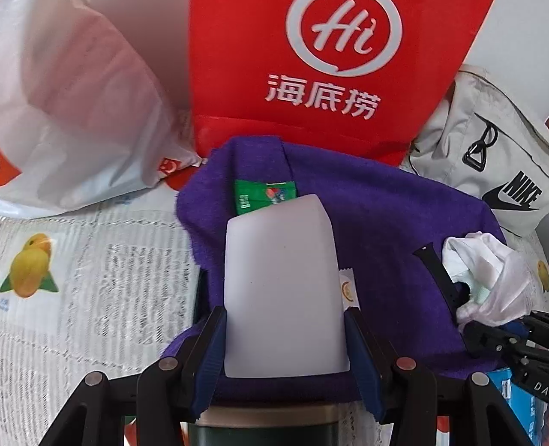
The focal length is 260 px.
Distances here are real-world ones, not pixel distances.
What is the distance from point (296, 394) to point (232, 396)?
0.037m

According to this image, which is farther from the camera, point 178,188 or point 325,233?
point 178,188

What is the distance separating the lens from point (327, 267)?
103 millimetres

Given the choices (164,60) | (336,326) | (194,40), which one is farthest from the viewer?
(164,60)

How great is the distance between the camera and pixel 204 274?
164mm

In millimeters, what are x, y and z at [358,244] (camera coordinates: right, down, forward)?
(77, 19, 233)

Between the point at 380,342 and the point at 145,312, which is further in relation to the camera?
the point at 145,312

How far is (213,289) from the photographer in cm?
15.9

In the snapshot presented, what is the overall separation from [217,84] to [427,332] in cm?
28.3

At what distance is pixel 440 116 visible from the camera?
0.838 feet

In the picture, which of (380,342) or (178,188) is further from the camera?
(178,188)

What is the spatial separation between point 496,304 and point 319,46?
0.780 feet

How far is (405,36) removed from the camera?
14.5 centimetres

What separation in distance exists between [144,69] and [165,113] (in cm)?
5.1

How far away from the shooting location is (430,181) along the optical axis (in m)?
0.259

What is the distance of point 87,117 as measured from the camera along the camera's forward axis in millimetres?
133

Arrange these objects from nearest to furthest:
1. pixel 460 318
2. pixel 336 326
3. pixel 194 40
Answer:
1. pixel 336 326
2. pixel 194 40
3. pixel 460 318

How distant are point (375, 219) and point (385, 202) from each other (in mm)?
28

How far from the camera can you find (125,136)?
0.579 ft

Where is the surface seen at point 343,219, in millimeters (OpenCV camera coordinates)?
(65, -4, 245)

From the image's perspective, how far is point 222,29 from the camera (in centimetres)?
15.2

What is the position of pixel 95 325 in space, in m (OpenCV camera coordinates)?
(-0.140, 0.075, 0.158)

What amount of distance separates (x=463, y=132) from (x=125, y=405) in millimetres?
370
